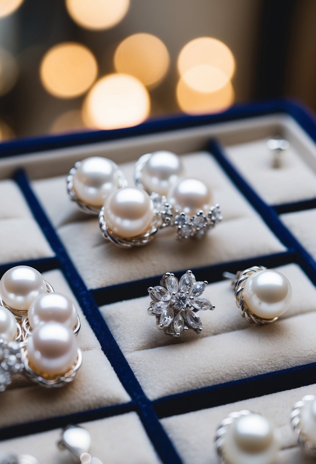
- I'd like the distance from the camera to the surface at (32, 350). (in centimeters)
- Somewhere near 15.2 cm.
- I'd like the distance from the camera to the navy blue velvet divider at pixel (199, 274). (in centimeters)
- Somewhere near 18.2 cm.
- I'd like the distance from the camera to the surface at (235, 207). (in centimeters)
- Somewhere near 19.7 cm.
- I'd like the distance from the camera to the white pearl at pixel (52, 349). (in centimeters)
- Somewhere near 15.0 cm.
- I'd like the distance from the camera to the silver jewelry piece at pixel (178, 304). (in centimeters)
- Somewhere near 16.7 cm.
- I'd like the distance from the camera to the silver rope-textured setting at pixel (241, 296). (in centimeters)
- Somewhere near 16.9 cm.
